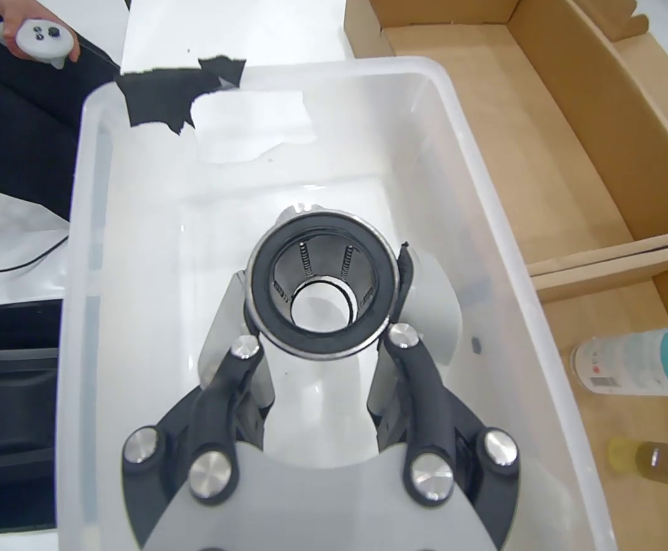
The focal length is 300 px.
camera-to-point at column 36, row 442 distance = 43.5 centimetres
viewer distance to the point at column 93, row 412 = 11.5 centimetres
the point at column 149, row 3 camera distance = 31.0 centimetres
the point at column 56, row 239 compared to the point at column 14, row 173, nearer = the point at column 14, row 173
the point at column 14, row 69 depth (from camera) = 37.7 centimetres
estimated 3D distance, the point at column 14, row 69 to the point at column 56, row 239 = 26.0 centimetres
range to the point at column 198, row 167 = 20.5 centimetres
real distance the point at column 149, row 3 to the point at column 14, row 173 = 33.0 centimetres
